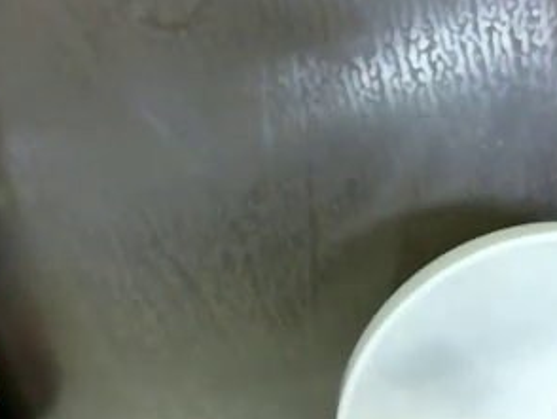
(1) In this image, is the surface at (372, 292) over 10 centimetres away from the camera?
Solution: yes
(2) Can you estimate how far the surface at (330, 158) is from the surface at (152, 192)? Give it in centimetres.
Solution: 5.7 centimetres
(3) Find the depth of the surface at (252, 273). Give it in centimetres.
Solution: 21.9 centimetres
(4) Camera-to-surface at (323, 300) range? Give it in centimetres.
Solution: 22.1 centimetres
(5) How far does the surface at (372, 292) sit from the surface at (266, 291)? Give it in centimetres.
Solution: 3.4 centimetres
(6) How far is the surface at (440, 154) to the surface at (323, 300)? Give it in centimetres.
Solution: 6.0 centimetres
